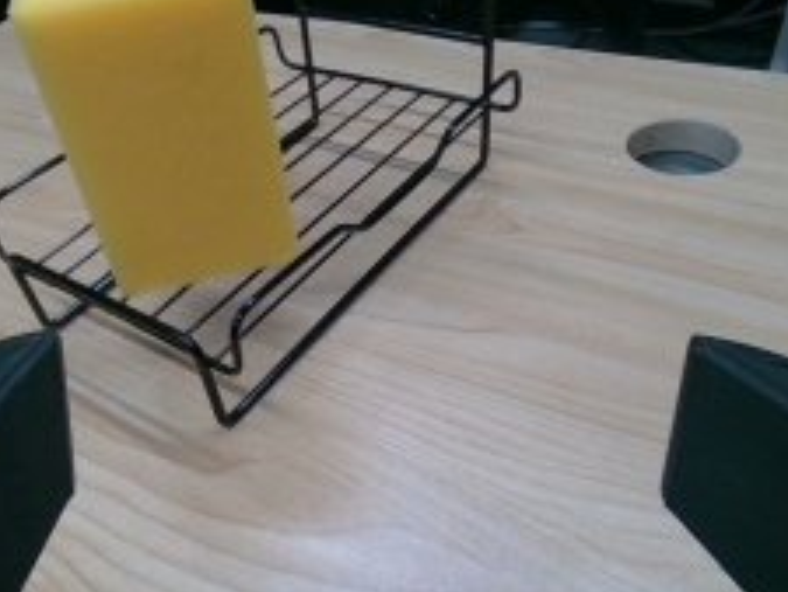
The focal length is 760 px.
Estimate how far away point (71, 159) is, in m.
0.245
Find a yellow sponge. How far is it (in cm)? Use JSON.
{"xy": [134, 19], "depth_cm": 21.9}
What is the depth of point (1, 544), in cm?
8.0
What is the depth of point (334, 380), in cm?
29.0
